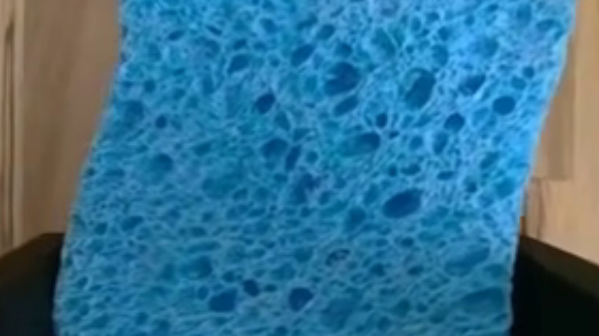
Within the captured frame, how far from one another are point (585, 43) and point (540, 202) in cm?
2.5

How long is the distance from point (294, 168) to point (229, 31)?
0.064 feet

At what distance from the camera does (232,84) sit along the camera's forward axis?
0.09 m

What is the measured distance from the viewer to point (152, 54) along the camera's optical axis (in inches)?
3.49

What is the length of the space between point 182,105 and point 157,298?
26 mm

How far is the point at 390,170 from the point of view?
0.300ft

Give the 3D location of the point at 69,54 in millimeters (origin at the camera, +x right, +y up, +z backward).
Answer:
(-36, 18, -103)

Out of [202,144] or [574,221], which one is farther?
[574,221]

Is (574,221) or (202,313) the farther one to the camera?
(574,221)

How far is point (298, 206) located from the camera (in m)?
0.09

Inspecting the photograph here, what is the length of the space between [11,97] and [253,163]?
4.2 centimetres

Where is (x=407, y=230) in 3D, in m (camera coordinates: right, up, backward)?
(0.014, -0.008, -0.093)

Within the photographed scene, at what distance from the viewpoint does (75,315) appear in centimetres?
8.9

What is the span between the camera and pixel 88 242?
0.292 feet

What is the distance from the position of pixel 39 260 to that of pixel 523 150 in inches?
2.56

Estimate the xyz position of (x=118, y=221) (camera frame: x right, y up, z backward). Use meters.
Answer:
(-0.024, -0.007, -0.089)

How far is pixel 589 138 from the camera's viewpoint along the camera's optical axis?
11.1 centimetres

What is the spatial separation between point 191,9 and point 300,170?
25 mm

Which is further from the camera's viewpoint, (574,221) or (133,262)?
(574,221)

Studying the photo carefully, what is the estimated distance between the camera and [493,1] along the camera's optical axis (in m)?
0.09

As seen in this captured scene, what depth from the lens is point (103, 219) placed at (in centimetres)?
8.9
